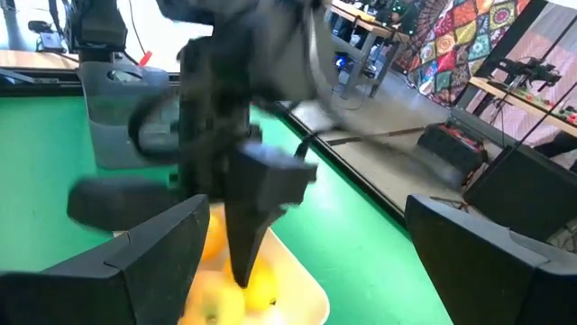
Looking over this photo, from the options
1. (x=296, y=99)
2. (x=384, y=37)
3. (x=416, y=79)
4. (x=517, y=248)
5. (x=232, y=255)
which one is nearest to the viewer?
(x=517, y=248)

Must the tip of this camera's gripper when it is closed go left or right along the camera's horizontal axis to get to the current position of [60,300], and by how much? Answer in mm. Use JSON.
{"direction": "left", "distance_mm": 45}

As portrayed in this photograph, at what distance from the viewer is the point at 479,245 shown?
0.247ft

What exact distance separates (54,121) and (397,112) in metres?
3.61

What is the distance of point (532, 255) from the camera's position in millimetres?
65

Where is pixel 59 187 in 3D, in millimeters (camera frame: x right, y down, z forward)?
(-294, 31, 372)

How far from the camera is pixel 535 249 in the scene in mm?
68

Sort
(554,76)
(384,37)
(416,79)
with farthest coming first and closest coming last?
(416,79)
(384,37)
(554,76)

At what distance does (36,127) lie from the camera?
442mm

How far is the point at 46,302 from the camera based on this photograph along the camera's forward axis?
0.137 ft

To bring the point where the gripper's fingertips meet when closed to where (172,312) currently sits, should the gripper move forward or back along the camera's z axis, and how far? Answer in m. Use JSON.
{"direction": "back", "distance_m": 0.029}

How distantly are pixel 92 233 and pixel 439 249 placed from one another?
0.38 m

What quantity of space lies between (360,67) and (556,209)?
2.06 metres

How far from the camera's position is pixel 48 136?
43.5 cm

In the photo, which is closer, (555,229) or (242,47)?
(242,47)

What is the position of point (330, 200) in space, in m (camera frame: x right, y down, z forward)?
(0.077, 0.068, 0.532)

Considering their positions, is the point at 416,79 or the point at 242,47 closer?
the point at 242,47

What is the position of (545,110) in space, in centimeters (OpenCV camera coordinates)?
(186.1, -38.0, 208.6)

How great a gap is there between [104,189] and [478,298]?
0.20 metres

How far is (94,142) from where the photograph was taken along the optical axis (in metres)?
0.39

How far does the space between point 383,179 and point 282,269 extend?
2092 mm

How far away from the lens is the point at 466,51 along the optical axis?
145.96 inches

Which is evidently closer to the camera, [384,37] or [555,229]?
[555,229]

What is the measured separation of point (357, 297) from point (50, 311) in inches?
15.68

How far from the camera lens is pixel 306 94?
0.18 meters

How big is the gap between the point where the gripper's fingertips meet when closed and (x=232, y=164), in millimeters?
121

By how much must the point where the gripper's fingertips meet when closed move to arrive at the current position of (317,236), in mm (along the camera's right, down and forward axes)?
(36, 94, 343)
